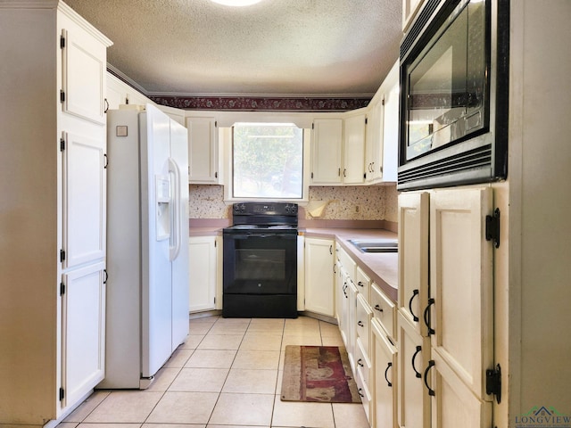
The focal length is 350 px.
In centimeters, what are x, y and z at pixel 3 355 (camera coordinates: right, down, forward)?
(-139, 70, 174)

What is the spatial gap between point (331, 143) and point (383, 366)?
2626mm

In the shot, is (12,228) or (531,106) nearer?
(531,106)

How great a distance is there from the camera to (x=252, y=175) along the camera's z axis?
4.09 metres

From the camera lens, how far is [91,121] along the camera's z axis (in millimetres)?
1943

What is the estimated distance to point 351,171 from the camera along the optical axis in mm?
3625

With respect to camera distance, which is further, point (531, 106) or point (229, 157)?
point (229, 157)

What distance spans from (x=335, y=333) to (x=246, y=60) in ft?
8.25

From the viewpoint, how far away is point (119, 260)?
2174mm

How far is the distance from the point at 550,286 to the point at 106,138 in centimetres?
224

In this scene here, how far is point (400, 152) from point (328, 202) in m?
2.78

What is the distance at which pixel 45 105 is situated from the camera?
167 cm

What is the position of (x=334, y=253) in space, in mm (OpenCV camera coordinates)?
(464, 379, 3363)

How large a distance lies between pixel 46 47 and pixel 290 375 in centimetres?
233

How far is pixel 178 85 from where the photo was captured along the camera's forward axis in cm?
366

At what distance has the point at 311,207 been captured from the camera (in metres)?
4.06

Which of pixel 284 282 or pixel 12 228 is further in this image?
pixel 284 282

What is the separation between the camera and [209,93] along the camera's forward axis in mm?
3887

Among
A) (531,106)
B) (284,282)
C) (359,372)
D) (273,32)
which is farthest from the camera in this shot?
(284,282)

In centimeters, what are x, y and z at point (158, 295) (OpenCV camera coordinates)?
(-84, 54, 233)

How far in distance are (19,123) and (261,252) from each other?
2282 mm

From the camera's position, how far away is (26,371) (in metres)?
1.73

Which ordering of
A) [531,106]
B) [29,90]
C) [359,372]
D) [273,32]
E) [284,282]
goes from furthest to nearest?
[284,282], [273,32], [359,372], [29,90], [531,106]
